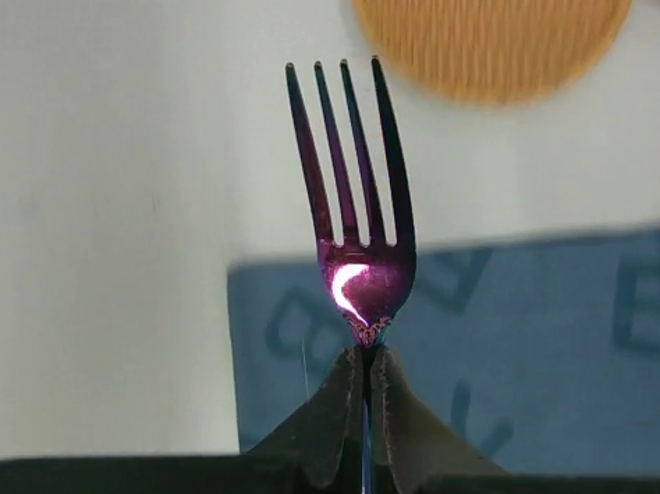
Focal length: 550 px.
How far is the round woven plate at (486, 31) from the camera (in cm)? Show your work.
True size ≈ 15.3 cm
Opposite edges: (365, 31), (617, 31)
Size in pixels = 617 - 365 = 252 px
Distance from the camera = focal length · true size / size in pixels = 550 · 15.3 / 252 = 33.4 cm
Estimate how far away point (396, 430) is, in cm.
8.8
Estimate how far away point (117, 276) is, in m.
0.36
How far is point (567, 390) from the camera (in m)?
0.33
